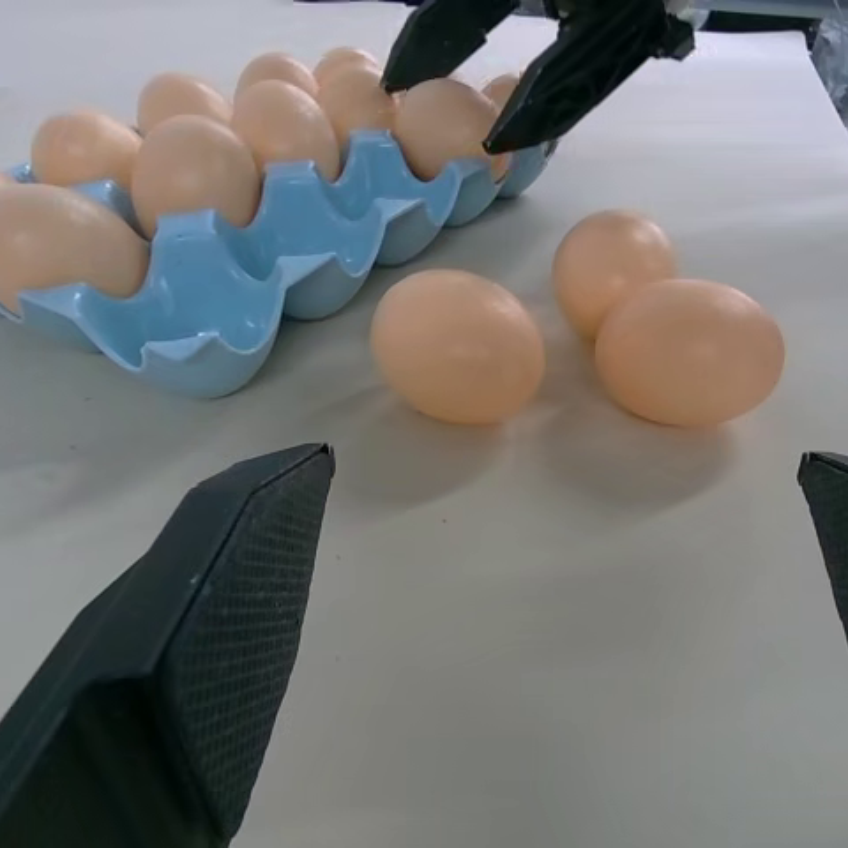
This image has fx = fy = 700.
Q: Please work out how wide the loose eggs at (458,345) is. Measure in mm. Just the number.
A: 47
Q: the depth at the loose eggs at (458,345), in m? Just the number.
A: 0.178
